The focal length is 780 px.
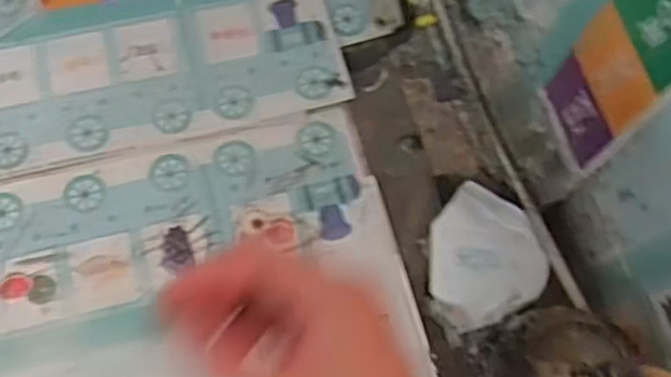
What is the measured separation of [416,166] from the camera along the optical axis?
0.794 m

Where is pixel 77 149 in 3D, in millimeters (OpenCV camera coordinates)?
(-256, -38, 766)

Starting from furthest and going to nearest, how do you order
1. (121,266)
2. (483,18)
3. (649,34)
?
(483,18), (121,266), (649,34)

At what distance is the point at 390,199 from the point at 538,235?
143mm

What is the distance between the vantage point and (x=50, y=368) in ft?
2.261

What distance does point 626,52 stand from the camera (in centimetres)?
59.7

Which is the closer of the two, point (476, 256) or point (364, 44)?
point (476, 256)

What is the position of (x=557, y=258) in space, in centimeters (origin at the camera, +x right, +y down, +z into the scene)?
(20.4, 6.4, 73.7)

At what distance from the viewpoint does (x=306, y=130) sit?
79.1 centimetres

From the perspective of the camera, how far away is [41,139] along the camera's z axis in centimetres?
76.8

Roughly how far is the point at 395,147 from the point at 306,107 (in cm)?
9.8

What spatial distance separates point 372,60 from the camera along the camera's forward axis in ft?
2.697

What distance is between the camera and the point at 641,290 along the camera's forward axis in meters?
0.672

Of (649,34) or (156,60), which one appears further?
(156,60)

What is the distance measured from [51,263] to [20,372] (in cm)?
10.2

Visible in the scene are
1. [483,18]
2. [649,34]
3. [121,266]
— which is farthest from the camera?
[483,18]

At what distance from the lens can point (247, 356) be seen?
1.139ft

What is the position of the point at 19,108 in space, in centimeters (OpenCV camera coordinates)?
(-32.2, -8.1, 78.2)

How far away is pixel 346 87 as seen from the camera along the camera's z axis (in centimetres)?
80.1

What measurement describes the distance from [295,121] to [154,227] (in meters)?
0.176

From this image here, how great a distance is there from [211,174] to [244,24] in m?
0.174

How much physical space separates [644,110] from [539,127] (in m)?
0.162

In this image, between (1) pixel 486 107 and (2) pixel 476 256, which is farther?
(1) pixel 486 107
